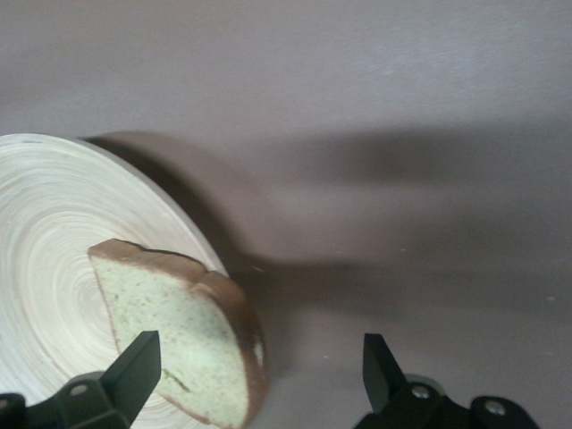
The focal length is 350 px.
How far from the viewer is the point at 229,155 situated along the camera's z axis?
225 millimetres

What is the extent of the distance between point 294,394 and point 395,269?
0.424ft

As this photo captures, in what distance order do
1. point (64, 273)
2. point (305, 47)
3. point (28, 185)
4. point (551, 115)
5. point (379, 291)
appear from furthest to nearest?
1. point (64, 273)
2. point (28, 185)
3. point (379, 291)
4. point (305, 47)
5. point (551, 115)

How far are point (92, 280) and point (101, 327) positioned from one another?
0.144 ft

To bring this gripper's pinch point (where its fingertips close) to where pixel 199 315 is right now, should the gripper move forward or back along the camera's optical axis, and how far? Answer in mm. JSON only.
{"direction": "forward", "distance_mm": 42}

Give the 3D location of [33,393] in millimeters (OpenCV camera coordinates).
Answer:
(-231, 161, 311)

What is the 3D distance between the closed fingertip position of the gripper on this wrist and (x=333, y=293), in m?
0.075

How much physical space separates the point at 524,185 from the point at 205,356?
0.675 feet

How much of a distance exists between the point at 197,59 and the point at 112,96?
74 millimetres

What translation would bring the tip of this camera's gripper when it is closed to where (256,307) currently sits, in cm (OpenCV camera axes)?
(-1.2, 0.7, 8.6)

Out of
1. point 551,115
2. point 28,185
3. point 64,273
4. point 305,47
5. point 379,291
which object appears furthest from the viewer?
point 64,273

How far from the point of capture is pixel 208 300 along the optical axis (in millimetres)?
199

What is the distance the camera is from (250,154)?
21.9cm

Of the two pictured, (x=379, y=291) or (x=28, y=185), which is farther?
(x=28, y=185)

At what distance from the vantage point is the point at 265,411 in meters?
0.273

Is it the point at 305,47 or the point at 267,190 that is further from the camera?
the point at 267,190

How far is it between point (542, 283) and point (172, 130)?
24.1 centimetres

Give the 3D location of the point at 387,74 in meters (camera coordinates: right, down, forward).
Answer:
(0.052, -0.075, 0.182)

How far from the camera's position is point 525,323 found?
0.632 feet

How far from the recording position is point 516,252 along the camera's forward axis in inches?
7.27

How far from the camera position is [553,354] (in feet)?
0.631

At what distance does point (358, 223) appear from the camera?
20.9cm

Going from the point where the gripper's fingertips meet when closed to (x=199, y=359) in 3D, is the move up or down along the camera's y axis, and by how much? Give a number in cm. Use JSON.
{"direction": "down", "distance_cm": 3.2}

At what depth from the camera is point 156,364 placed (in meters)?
0.147

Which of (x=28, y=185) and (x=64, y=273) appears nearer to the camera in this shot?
(x=28, y=185)

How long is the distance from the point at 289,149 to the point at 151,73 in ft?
0.351

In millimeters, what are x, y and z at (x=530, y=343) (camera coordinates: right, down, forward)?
(138, 73, 195)
